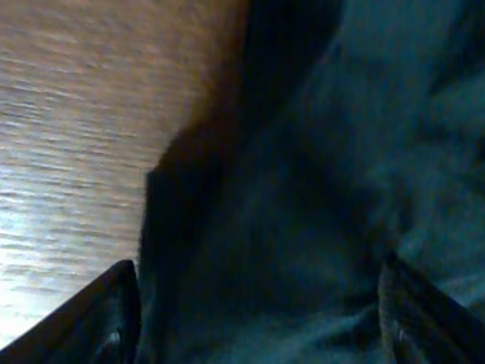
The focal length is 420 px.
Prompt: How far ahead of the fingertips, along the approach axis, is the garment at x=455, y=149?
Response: 2.1 cm

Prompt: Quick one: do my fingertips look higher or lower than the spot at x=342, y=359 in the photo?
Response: Higher

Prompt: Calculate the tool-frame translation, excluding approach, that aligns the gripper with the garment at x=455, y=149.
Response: Right: 4.9 cm / up: 2.2 cm

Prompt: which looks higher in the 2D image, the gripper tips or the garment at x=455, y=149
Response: The garment at x=455, y=149

